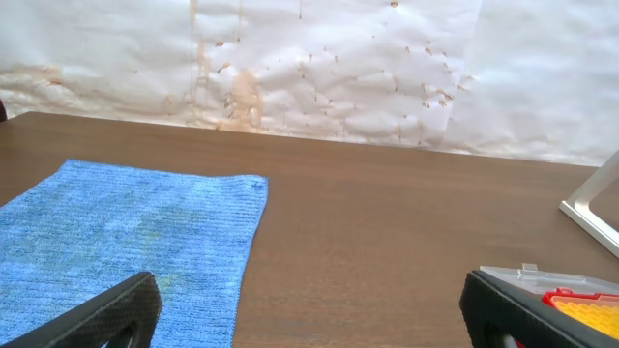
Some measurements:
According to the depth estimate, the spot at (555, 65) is 55.7 centimeters from the camera.
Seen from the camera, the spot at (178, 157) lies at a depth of 50.6 centimeters.
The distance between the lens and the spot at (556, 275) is 34.8 centimeters.
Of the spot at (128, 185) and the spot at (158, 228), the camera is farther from the spot at (128, 185).
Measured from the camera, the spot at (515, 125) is 60.5 centimeters away.
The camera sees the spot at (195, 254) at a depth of 32.5 centimeters.
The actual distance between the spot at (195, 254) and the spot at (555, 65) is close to 67.1 centimeters.
